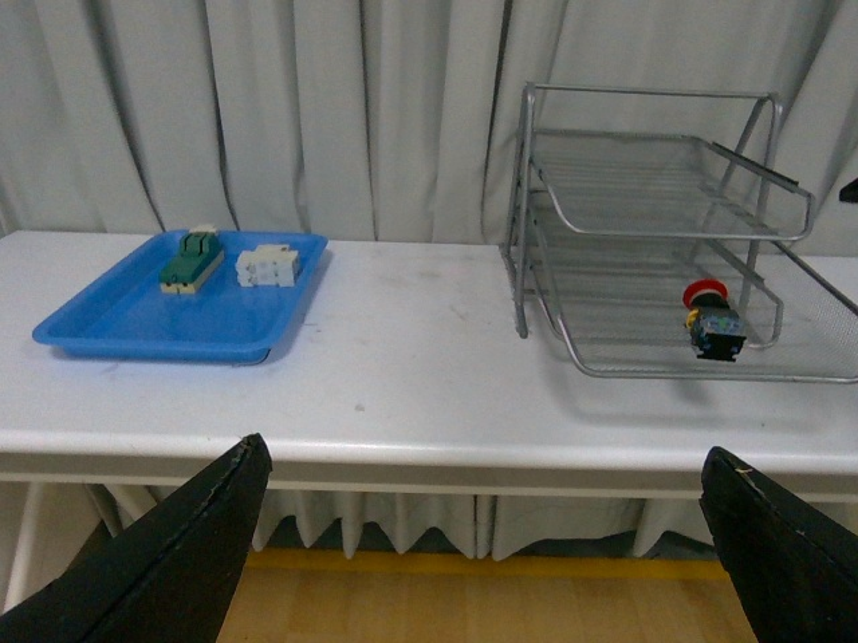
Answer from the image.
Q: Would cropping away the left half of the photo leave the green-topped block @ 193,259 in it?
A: no
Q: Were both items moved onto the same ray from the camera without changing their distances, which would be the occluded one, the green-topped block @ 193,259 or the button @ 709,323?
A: the green-topped block
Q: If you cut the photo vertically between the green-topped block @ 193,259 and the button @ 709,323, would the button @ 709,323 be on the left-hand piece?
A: no
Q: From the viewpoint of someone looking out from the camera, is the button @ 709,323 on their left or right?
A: right
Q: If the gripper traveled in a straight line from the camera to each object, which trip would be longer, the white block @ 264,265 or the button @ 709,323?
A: the white block
